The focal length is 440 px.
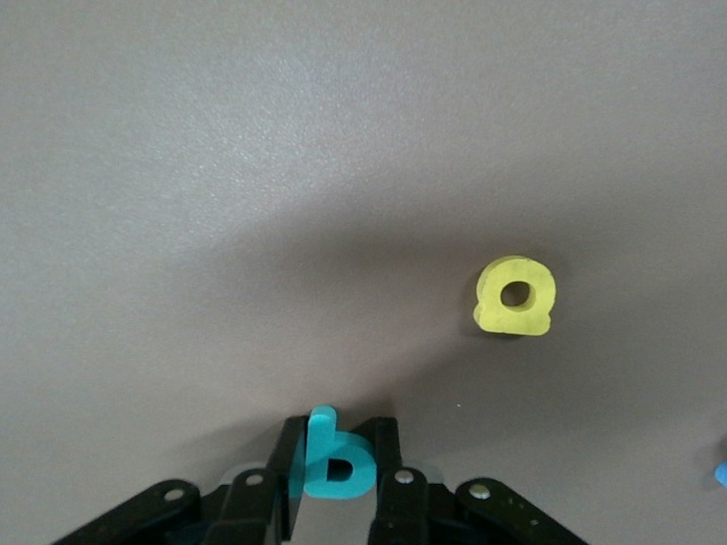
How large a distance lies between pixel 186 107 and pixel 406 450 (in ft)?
0.453

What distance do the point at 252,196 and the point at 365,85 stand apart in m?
0.050

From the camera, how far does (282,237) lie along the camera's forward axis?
145mm

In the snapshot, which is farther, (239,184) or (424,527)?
(239,184)

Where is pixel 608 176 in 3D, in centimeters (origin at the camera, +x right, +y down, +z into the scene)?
(7.9, -3.3, 14.3)

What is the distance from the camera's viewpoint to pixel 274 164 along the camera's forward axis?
0.141 m

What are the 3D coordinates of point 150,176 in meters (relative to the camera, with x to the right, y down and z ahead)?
(-0.070, -0.033, 0.141)

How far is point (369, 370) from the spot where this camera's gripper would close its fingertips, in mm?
33

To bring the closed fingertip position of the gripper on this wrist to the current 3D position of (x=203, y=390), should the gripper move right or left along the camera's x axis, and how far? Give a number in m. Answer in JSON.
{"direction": "left", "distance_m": 0.047}

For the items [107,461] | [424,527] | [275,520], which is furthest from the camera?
[107,461]

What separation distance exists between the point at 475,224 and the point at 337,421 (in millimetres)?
84

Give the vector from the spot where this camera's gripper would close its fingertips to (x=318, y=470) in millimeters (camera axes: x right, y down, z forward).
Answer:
(-6, 4, -15)

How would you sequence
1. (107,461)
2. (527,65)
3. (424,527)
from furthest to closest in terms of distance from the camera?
(107,461), (527,65), (424,527)

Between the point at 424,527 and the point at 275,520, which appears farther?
the point at 275,520

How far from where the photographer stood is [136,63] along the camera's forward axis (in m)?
0.135

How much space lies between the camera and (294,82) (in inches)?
5.38

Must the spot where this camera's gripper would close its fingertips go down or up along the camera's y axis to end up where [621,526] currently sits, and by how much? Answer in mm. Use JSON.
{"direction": "down", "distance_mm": 33}

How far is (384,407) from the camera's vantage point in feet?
0.514

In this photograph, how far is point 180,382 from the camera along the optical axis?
153 millimetres

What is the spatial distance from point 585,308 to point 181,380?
14.3 cm

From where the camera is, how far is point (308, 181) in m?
0.142

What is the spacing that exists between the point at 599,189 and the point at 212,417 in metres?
0.154

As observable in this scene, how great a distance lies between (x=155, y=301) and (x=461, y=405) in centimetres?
11.2

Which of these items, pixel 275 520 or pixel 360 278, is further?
pixel 360 278

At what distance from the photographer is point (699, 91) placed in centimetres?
13.9

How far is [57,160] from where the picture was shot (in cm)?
14.0

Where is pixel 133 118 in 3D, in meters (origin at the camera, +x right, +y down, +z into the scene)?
(-0.074, -0.050, 0.138)
